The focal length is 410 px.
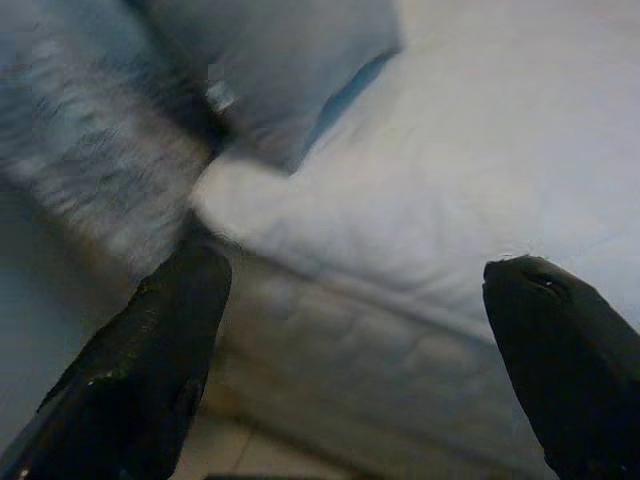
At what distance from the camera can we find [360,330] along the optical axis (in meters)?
0.46

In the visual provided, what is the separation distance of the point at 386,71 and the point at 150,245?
0.43 meters

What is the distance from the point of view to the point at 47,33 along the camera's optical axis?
0.34 m

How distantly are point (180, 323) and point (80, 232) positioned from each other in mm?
370

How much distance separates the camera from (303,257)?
434 mm

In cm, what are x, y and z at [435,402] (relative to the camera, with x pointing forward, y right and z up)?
(48.5, 13.1, -18.8)

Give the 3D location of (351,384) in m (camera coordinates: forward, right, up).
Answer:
(0.547, 0.035, -0.187)

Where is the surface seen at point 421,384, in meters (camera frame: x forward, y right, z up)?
(0.475, 0.112, -0.163)

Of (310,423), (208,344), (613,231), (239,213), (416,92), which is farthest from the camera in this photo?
(310,423)

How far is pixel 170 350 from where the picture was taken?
6.8cm

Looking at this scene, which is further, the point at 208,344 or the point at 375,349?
the point at 375,349

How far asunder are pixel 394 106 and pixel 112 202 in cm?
36.2

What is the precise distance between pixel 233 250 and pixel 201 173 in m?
0.10

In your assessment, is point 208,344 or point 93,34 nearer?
point 208,344

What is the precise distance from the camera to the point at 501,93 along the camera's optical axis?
54.3cm

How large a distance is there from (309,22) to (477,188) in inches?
10.41

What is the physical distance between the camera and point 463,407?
469mm

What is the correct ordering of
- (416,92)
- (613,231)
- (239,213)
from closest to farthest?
(613,231) < (239,213) < (416,92)

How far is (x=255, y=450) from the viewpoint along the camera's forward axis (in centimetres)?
84.2

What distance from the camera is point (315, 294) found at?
1.496ft

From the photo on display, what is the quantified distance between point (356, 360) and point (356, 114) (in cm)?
31.3

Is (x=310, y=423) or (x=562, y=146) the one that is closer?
(x=562, y=146)

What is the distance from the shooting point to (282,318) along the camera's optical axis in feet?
1.65
